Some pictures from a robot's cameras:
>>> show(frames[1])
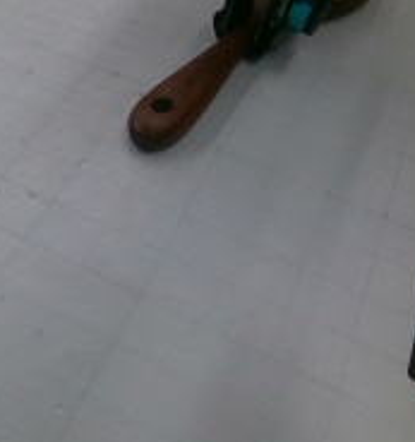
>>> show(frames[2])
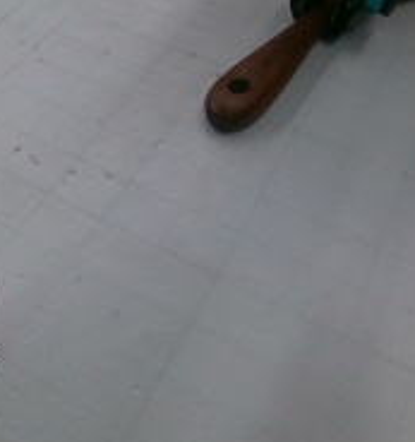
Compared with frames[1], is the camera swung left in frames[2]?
Yes.
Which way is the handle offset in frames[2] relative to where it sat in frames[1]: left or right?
Right.
